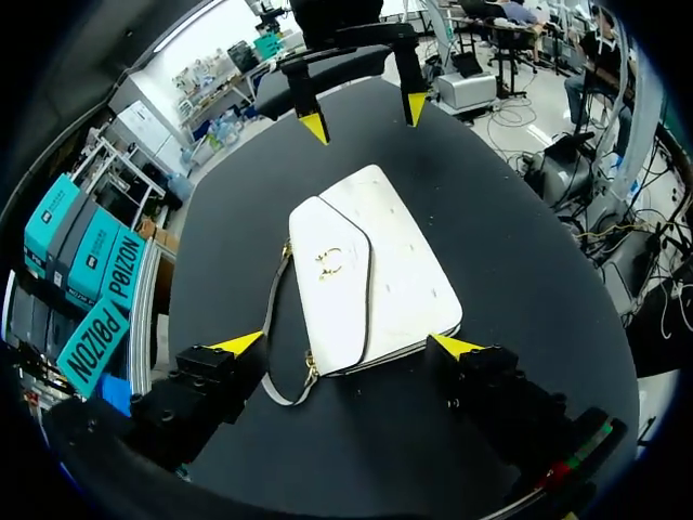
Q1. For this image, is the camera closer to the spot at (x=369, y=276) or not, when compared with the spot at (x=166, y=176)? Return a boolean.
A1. true

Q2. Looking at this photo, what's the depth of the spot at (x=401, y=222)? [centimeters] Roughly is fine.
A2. 22

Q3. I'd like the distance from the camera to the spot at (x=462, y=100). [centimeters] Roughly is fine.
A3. 121

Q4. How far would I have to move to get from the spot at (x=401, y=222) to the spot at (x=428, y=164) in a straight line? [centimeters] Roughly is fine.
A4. 15

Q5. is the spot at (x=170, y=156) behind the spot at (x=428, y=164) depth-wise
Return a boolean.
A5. true

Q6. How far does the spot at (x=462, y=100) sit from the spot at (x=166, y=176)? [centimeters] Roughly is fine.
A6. 394

